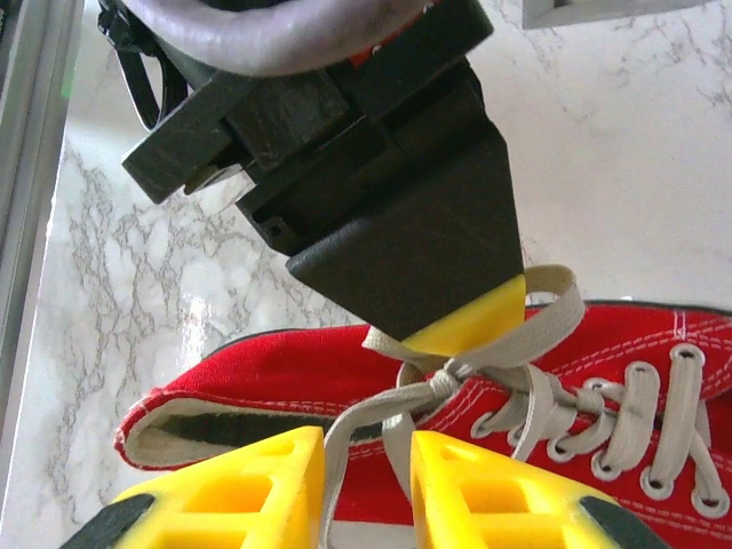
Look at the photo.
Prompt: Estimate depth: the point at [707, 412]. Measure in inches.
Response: Roughly 5.7 inches

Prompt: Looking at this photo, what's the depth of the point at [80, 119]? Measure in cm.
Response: Roughly 24.9 centimetres

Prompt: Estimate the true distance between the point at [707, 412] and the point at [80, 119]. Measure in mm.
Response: Roughly 319 millimetres

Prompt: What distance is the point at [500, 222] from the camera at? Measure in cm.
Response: Roughly 10.2 centimetres

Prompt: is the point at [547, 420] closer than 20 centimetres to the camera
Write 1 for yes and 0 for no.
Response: 1

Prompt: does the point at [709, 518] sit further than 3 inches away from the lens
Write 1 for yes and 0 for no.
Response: 1

